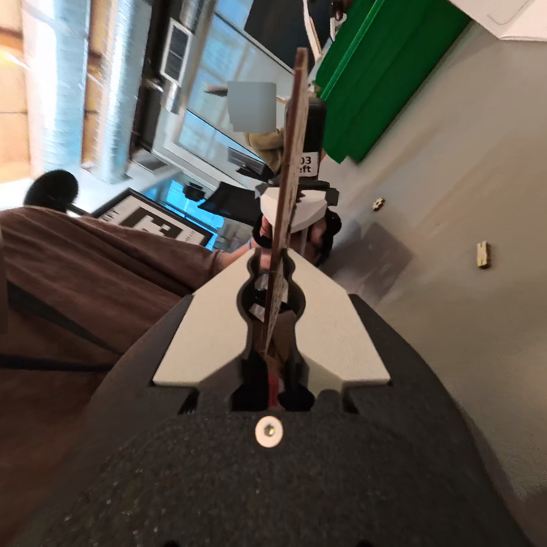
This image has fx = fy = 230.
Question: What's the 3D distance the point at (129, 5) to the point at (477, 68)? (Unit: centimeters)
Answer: 365.0 centimeters

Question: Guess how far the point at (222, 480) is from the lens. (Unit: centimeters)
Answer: 4.3 centimeters

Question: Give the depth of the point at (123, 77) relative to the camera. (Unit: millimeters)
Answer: 2684 millimeters

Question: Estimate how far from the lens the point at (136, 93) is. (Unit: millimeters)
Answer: 2985 millimeters

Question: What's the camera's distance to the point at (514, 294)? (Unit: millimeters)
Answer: 106 millimeters

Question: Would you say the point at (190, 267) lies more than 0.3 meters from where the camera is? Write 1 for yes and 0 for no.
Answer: 1

